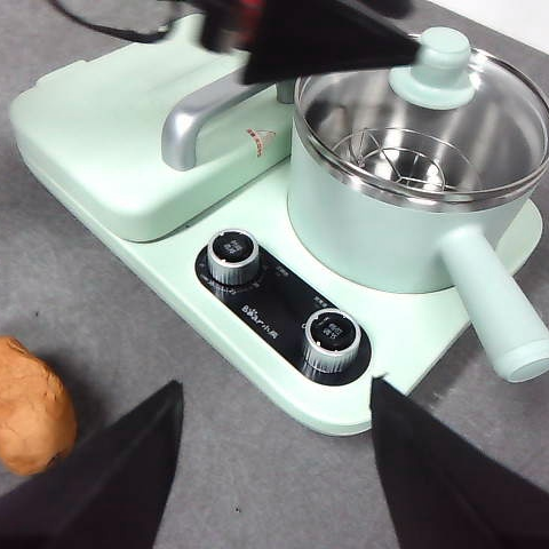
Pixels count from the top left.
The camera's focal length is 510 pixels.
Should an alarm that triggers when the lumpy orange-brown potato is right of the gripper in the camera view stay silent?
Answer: yes
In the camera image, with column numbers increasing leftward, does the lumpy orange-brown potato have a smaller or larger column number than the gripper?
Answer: larger
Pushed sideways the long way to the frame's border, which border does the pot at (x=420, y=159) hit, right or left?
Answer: left
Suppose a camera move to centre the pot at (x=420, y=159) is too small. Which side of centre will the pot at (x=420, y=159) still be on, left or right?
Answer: right
